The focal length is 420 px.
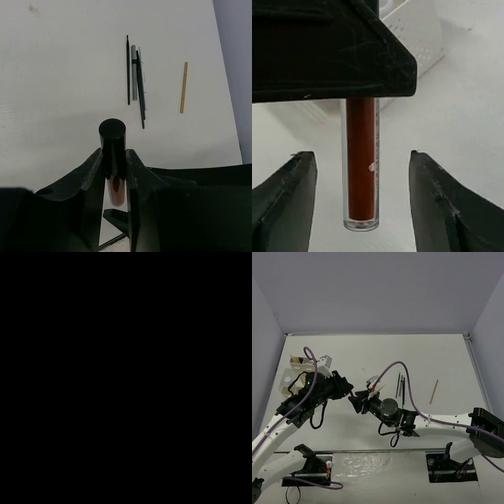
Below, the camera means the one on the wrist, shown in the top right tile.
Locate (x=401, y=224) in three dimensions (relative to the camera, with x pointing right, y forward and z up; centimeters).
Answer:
(2.0, 36.1, -8.4)

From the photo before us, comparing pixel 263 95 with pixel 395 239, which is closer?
pixel 263 95

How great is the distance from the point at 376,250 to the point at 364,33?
263mm

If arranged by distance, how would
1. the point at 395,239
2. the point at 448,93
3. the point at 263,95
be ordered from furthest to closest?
1. the point at 448,93
2. the point at 395,239
3. the point at 263,95

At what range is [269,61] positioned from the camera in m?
0.115

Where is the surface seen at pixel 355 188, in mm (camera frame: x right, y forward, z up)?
(-8, 140, -21)

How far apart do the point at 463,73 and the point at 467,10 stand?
101mm

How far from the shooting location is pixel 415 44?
1.363 ft

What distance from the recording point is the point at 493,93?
417 millimetres

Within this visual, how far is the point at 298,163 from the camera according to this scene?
0.129 meters

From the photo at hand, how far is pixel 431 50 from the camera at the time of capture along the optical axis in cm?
44.0

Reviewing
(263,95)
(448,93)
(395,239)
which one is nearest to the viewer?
(263,95)

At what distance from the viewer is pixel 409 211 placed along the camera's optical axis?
366 mm

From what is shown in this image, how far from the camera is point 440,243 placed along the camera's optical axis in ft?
0.287

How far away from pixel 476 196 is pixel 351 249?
27.6 centimetres

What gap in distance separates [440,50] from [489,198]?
0.173 m

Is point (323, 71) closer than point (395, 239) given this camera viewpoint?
Yes

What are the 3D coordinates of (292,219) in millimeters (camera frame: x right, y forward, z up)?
(-22, 107, -24)

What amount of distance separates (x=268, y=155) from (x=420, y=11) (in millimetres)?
215

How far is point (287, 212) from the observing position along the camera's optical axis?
99mm

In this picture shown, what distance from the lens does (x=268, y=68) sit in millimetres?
115

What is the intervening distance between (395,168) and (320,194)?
75 mm

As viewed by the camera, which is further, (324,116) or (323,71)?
(324,116)
